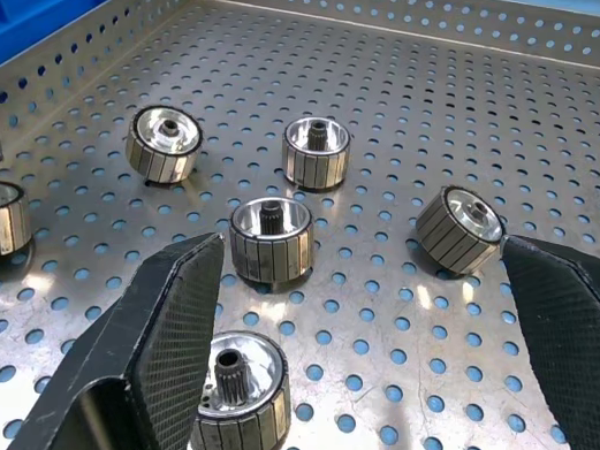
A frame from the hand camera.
In the real world, how wide is the metal roller at <460, 228>? Roughly is fine.
3cm.
